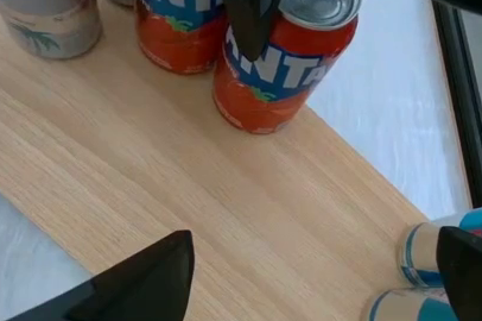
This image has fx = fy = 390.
Toward which side of the photo does the silver can at (45, 4) have to be moved to sit in line with the gripper?

right

For the red Fanta can at (264, 87) to end up at the silver can at (45, 4), does it shift right or left?

left

relative to the red Fanta can at (264, 87), is the silver can at (45, 4) down or up in the photo

up

Would a 0.3 m advance along the gripper axis move the fingertips beyond the level of the red Fanta can at (264, 87)? (yes/no)

yes

